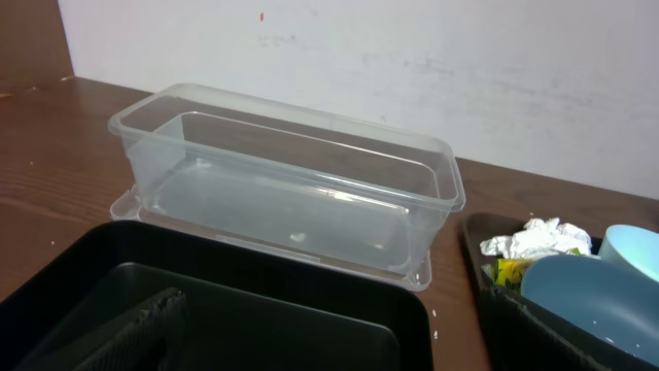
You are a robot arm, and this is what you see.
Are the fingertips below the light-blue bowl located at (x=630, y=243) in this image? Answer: Yes.
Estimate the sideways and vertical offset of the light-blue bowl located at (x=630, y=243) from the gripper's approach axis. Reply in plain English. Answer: The sideways and vertical offset from the gripper's axis to the light-blue bowl located at (x=630, y=243) is 34.0cm to the right and 15.2cm down.
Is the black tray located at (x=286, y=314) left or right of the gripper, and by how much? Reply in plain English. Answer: Estimate: 3.7cm to the left.
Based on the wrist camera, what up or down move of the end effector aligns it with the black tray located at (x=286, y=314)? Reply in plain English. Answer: Roughly 14.5cm down.
